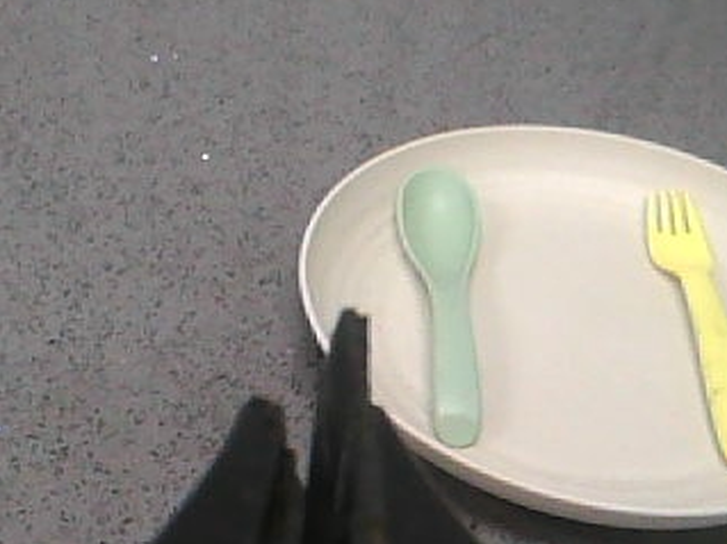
(1) From the camera's point of view, is the spot at column 108, row 44 or the spot at column 42, row 422 farther away?
Solution: spot at column 108, row 44
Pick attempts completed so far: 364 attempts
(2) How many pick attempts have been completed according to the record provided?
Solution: According to the record, 364 attempts have been completed.
(3) i need the depth for the yellow fork located at column 712, row 331
In centimetres, please.
Solution: 44.3
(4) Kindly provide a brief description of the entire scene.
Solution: A pale, off-white plate rests on a speckled grey surface and holds a light green spoon and a yellow fork. The right side of the plate and part of the fork extend beyond the frame. Dark, blurred gripper fingers are visible at the bottom of the photo.
(5) please estimate depth for the sage-green spoon located at column 450, row 292
In centimetres, please.
Solution: 44.5
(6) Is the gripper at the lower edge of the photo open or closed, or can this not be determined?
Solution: It cannot be determined with certainty from this view, as the dark fingers are blurred.
(7) depth of the spot at column 616, row 283
In centimetres, please.
Solution: 47.9
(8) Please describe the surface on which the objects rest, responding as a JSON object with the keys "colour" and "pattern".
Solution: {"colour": "grey", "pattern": "speckled"}
